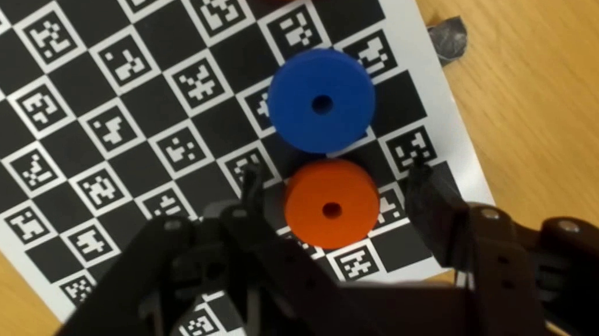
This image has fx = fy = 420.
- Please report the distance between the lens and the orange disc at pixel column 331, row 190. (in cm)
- Roughly 15.8 cm from the viewpoint.
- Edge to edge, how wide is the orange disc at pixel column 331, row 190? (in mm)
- Somewhere near 36 mm.
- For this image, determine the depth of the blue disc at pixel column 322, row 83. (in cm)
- Roughly 14.5 cm from the viewpoint.
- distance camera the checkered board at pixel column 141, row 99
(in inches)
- The depth is 6.4 in.
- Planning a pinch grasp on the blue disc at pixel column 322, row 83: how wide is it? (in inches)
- 1.4 in
